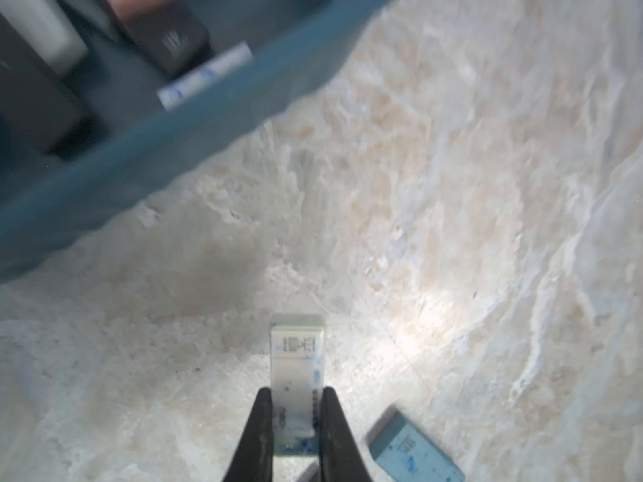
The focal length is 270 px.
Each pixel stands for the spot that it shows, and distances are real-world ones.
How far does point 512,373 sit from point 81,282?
225 millimetres

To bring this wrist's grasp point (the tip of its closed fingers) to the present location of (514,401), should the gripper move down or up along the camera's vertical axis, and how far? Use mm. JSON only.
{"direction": "down", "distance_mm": 31}

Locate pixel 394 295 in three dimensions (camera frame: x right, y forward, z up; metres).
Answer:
(0.037, 0.144, -0.026)

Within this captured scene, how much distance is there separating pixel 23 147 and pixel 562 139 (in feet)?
0.87

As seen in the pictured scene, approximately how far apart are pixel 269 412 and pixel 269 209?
82mm

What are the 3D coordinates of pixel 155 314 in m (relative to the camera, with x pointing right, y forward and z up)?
(-0.080, 0.122, -0.033)

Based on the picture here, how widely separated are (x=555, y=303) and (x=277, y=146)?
170mm

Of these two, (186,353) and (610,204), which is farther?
(610,204)

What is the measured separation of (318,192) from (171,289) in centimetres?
8.3

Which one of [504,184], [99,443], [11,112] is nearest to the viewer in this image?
[11,112]

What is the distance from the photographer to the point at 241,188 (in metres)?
0.13

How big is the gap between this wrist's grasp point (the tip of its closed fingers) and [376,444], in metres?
0.07

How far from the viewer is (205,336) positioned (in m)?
0.13

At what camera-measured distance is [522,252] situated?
0.514 ft

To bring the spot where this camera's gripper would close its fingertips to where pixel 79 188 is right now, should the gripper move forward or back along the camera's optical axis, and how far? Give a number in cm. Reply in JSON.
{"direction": "back", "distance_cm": 3.6}

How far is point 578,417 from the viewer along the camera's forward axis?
0.543 ft

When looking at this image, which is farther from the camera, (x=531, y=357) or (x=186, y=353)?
(x=531, y=357)

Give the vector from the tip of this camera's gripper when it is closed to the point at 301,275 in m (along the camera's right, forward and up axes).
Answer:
(-0.002, 0.040, 0.035)

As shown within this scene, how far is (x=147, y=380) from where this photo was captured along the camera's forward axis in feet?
0.40

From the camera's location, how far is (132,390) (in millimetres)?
121

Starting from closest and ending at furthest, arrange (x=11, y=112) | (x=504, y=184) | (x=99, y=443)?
(x=11, y=112)
(x=99, y=443)
(x=504, y=184)

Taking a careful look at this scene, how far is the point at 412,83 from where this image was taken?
143 mm

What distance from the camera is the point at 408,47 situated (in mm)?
142

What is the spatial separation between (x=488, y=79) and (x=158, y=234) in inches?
7.18

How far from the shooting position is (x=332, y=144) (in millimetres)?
136

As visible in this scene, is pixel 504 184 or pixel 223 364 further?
pixel 504 184

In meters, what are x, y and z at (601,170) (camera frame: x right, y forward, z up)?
(0.152, 0.164, 0.036)
